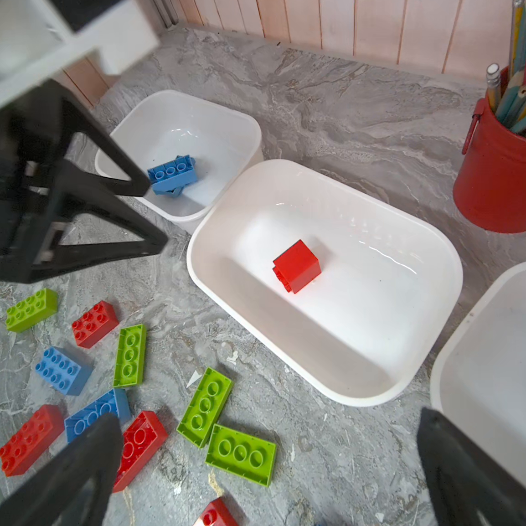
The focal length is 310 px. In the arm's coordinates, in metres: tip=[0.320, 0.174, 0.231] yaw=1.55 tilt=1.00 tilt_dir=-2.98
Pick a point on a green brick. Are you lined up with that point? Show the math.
Green brick: at (214, 389)
Spot straight below the gripper: (336, 436)
Error right in the image ≈ -0.123 m
Error up in the image ≈ 0.039 m
Image right, in the arm's axes = (cos(yaw), sin(yaw)) = (cos(1.55), sin(1.55)) = (0.021, 1.000)
Image up, in the arm's axes = (-sin(yaw), cos(yaw)) = (-1.000, 0.021)
Move = error right × image right + error up × image up = -0.123 × (0.021, 1.000) + 0.039 × (-1.000, 0.021) = (-0.042, -0.122) m
New position = tip + move = (0.320, 0.174) + (-0.042, -0.122) = (0.278, 0.052) m
Distance to move = √((-0.042)² + (-0.122)²) = 0.129 m
Lined up (within 0.02 m)? 0.129 ≥ 0.02, so no
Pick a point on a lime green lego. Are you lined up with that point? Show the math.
Lime green lego: at (131, 336)
Spot straight below the gripper: (336, 436)
Error right in the image ≈ -0.235 m
Error up in the image ≈ 0.098 m
Image right, in the arm's axes = (cos(yaw), sin(yaw)) = (cos(1.55), sin(1.55)) = (0.021, 1.000)
Image up, in the arm's axes = (-sin(yaw), cos(yaw)) = (-1.000, 0.021)
Move = error right × image right + error up × image up = -0.235 × (0.021, 1.000) + 0.098 × (-1.000, 0.021) = (-0.103, -0.233) m
New position = tip + move = (0.320, 0.174) + (-0.103, -0.233) = (0.217, -0.059) m
Distance to move = √((-0.103)² + (-0.233)²) = 0.255 m
Lined up (within 0.02 m)? 0.255 ≥ 0.02, so no
